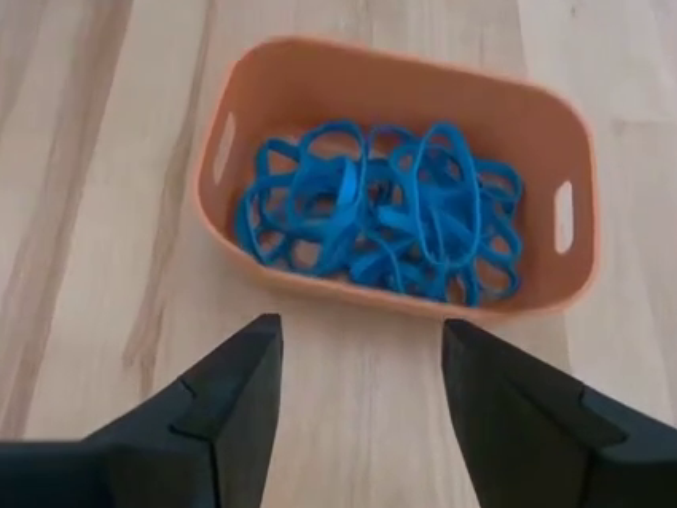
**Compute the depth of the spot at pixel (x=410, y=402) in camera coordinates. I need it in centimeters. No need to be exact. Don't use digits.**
twenty-three centimetres

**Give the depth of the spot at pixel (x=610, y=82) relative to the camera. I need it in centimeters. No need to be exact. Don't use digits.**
thirty-one centimetres

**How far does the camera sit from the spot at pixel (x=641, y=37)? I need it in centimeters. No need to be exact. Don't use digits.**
thirty-three centimetres

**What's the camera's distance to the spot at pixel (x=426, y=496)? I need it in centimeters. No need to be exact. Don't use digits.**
twenty-one centimetres

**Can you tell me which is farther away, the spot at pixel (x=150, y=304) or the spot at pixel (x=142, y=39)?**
the spot at pixel (x=142, y=39)

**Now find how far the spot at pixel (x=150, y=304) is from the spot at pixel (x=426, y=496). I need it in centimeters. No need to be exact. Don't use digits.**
fourteen centimetres

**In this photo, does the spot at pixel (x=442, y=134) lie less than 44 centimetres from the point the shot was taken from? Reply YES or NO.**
YES

